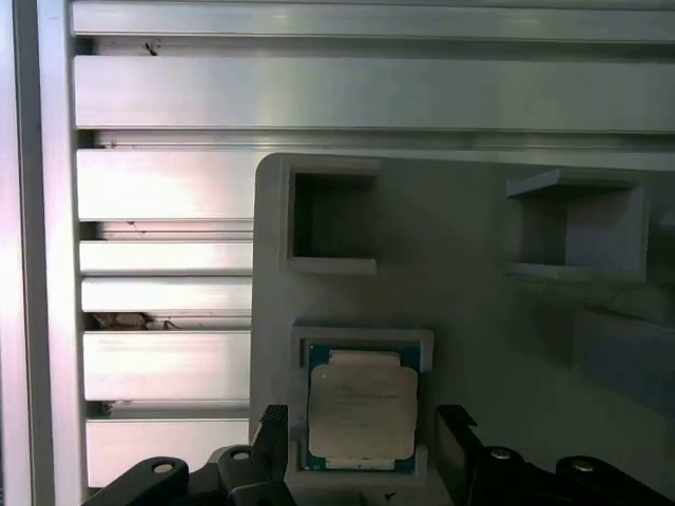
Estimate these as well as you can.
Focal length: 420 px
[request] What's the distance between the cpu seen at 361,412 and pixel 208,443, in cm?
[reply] It's about 7.3 cm.
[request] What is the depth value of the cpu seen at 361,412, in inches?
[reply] About 6.5 in from the camera.
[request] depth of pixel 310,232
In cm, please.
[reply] Maybe 17.3 cm.
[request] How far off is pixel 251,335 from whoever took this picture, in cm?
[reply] The depth is 17.9 cm.
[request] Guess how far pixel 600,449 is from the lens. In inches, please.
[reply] Estimated at 7.3 in.
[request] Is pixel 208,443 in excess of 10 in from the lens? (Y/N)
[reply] N.
